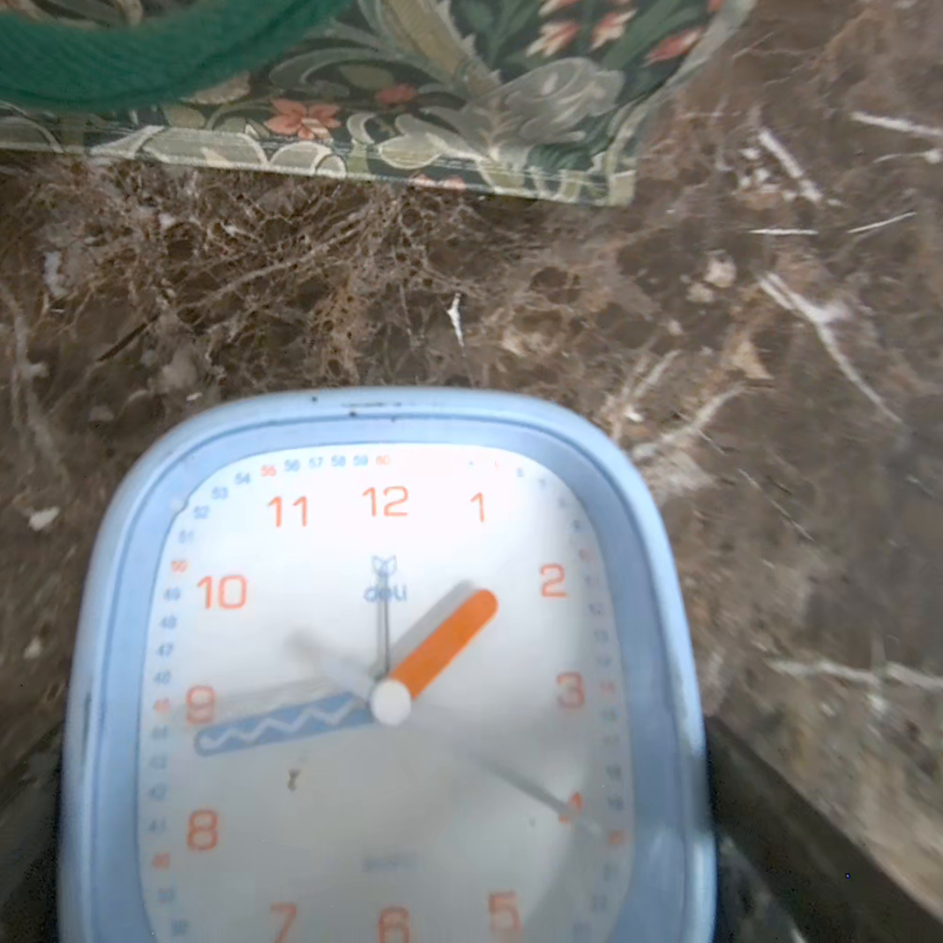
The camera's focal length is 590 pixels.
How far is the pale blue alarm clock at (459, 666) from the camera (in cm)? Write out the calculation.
True size ≈ 8.7 cm
Opposite edges: (74, 666), (693, 666)
Size in pixels = 693 − 74 = 619 px
Depth = focal length × true size / size in pixels = 590 × 8.7 / 619 = 8.3 cm
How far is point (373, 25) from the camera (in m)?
0.14
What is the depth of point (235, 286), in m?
0.19
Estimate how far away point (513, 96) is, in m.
0.18
